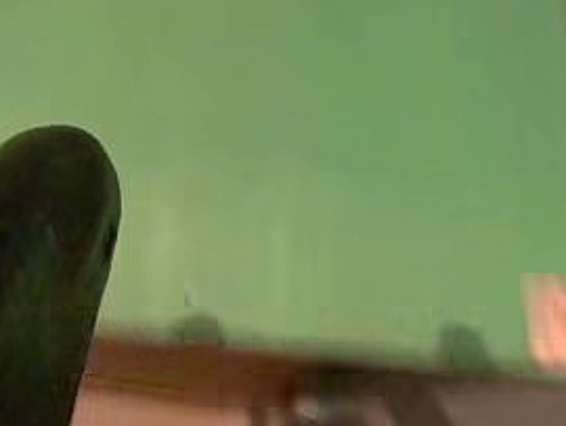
the spot at pixel 411,57 camera depth (centimetres): 32
shallower of the spot at pixel 84,135 and the spot at pixel 374,341: spot at pixel 84,135
the spot at pixel 97,221 depth (centimetres): 10
the spot at pixel 376,317–the spot at pixel 319,139 distance (centimetres): 7
the spot at pixel 441,36 camera depth (centimetres): 33
the spot at pixel 319,139 depth estimate (centimetres): 30
